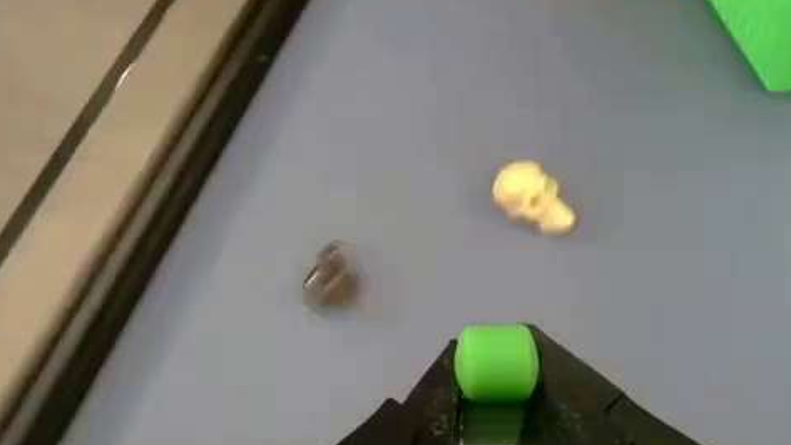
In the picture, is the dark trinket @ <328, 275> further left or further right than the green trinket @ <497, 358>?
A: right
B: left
B

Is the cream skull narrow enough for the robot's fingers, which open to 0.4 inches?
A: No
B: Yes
A

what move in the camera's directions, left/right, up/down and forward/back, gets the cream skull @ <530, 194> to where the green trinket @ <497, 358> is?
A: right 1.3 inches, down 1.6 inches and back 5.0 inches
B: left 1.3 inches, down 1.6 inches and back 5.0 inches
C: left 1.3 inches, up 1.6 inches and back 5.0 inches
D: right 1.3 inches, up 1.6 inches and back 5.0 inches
B

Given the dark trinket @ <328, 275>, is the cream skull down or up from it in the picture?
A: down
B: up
B

